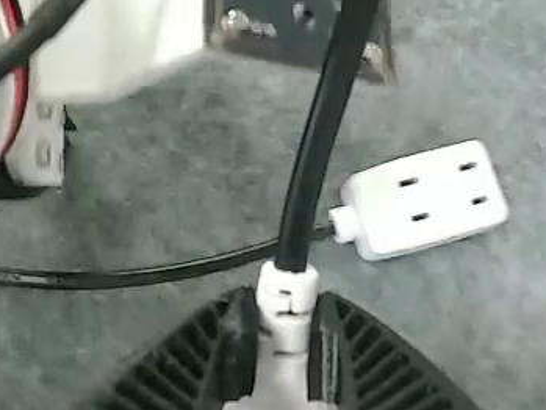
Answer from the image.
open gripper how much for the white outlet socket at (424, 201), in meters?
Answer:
0.031 m
